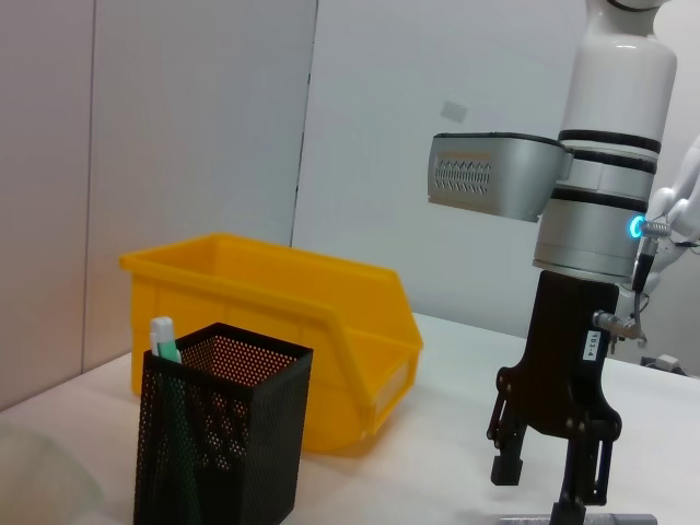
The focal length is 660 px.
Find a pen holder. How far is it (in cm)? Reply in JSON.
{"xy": [220, 439], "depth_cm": 35.7}
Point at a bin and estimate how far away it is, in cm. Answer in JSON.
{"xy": [275, 317], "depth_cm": 47.4}
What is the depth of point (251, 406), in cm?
34.5
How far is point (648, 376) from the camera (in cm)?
75.4
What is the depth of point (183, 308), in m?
0.505
